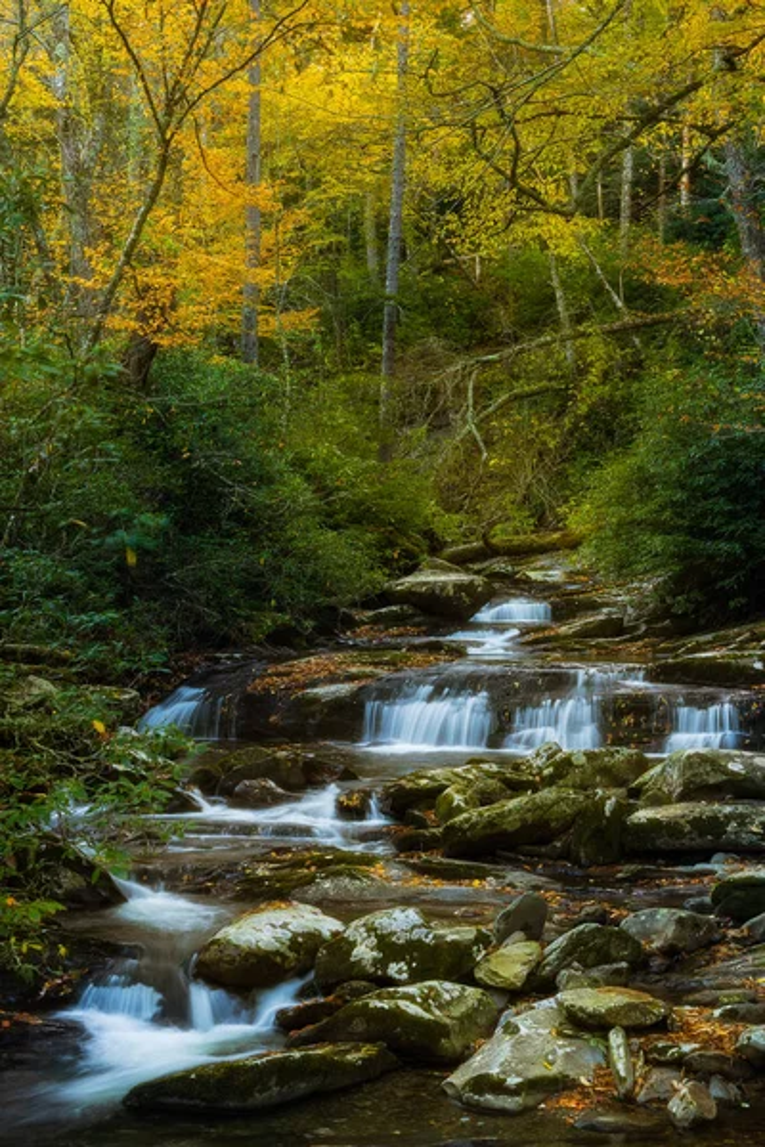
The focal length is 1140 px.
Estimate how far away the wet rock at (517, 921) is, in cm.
619.9
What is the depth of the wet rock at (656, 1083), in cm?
453.1
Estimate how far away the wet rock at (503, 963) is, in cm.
569.9
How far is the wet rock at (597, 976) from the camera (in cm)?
551.6
